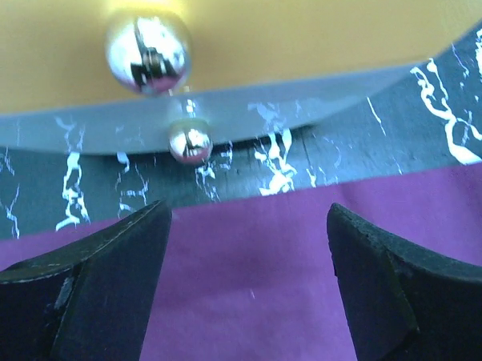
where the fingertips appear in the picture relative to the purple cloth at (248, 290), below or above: above
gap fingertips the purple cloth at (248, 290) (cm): 7.0
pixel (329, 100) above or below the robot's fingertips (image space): above
